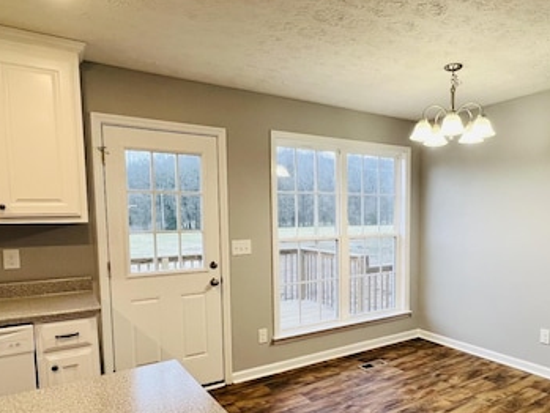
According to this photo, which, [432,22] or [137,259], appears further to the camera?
[137,259]

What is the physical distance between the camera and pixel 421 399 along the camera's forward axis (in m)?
2.92

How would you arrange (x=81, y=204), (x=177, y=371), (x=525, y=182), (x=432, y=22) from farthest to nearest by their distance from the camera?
(x=525, y=182)
(x=81, y=204)
(x=432, y=22)
(x=177, y=371)

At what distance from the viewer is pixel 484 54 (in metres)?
2.60

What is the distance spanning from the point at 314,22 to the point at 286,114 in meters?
1.42

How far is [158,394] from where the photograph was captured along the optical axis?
1243 mm

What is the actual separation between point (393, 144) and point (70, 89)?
285cm

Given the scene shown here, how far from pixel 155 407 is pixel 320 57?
2.31 meters

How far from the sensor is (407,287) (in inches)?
171

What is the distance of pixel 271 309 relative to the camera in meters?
3.64

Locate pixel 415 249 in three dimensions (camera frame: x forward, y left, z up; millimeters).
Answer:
(4427, -1555, -483)

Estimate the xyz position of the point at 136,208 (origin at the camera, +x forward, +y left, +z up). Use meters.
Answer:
(3.20, 0.96, -0.04)

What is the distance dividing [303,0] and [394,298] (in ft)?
10.6

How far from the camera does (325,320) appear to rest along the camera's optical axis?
400 centimetres

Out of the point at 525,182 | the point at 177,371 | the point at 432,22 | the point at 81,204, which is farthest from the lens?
the point at 525,182

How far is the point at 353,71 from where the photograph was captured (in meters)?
3.02

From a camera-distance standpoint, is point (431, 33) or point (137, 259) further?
point (137, 259)

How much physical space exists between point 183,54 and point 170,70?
1.14 feet

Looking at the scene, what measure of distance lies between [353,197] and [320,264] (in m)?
0.74

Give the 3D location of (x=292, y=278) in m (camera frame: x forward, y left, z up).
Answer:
(3.88, -0.19, -0.68)

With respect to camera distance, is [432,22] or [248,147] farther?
[248,147]

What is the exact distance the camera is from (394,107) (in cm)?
395

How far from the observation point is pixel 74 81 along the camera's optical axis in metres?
2.72
